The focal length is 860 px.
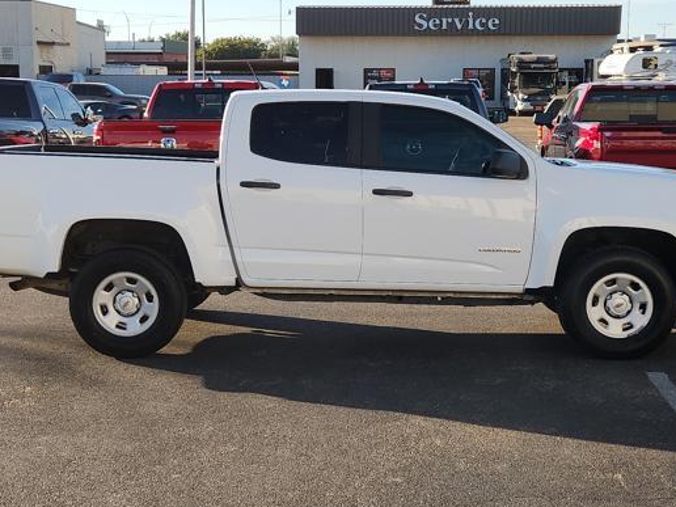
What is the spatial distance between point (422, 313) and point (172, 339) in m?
2.33

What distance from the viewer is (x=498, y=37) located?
50.1m

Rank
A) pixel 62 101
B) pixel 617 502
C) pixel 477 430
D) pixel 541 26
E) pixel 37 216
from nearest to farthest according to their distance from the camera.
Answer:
pixel 617 502, pixel 477 430, pixel 37 216, pixel 62 101, pixel 541 26

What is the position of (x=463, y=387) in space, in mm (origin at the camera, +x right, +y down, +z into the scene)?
(834, 890, 5735)

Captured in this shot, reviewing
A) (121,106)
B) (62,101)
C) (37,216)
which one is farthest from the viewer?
(121,106)

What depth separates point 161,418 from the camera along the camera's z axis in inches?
204

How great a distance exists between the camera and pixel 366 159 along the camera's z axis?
620 cm

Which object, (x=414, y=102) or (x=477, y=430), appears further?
(x=414, y=102)

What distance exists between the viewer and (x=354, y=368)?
6.14 m

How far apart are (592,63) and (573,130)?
39146 mm

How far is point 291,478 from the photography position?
4350mm

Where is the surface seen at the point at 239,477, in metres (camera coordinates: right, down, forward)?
(-0.50, 1.13, 4.37)

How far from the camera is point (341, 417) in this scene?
520 cm

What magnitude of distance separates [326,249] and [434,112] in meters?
1.27

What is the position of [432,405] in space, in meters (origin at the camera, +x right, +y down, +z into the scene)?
(0.59, 0.95, 5.38)

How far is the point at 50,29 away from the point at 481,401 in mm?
49239

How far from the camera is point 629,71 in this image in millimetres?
28947

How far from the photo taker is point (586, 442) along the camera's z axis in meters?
4.79

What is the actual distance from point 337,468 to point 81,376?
2.31 meters

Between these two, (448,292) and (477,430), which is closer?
(477,430)

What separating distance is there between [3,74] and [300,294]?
4698 cm

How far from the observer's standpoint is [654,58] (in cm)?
2865

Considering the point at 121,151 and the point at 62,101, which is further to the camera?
the point at 62,101
